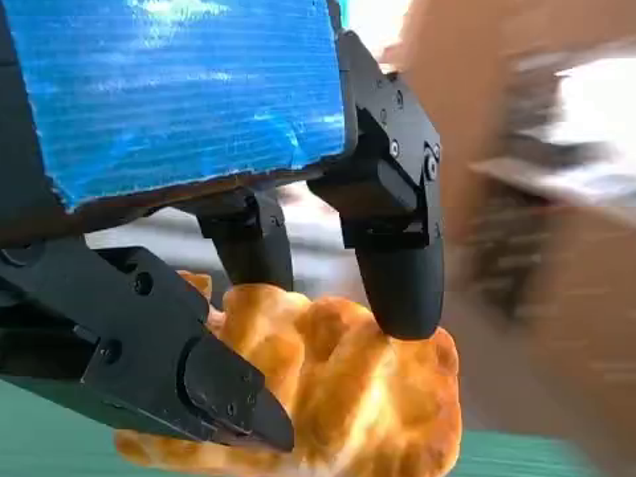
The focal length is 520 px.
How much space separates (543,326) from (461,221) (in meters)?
1.267

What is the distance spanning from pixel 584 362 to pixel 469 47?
2273 millimetres

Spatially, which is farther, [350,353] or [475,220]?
[475,220]

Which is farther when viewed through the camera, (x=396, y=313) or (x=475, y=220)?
(x=475, y=220)

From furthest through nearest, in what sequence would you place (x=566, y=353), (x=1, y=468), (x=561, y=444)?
(x=566, y=353) > (x=561, y=444) > (x=1, y=468)

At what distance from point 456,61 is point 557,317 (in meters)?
1.917

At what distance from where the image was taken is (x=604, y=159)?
101.72 inches

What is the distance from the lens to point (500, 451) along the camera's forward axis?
50.2cm

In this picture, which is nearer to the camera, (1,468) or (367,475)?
(367,475)

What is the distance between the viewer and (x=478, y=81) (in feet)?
11.268

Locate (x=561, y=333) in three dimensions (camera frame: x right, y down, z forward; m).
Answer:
(1.148, 0.447, 2.373)

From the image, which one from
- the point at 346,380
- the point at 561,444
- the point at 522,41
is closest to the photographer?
the point at 346,380

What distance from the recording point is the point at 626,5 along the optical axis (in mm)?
2423

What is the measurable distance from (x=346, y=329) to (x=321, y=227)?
947mm

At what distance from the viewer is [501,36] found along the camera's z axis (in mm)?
3327

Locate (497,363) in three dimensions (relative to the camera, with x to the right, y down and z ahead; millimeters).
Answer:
(851, 593, 2398)

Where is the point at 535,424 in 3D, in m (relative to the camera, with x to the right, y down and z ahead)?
(0.839, 0.717, 1.927)

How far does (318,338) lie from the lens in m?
0.161

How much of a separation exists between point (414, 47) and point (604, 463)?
2.639 metres

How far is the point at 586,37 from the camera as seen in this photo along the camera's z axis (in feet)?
8.752

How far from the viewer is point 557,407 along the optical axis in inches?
82.25

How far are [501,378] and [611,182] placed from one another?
44.41 inches

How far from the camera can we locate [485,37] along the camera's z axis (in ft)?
11.199
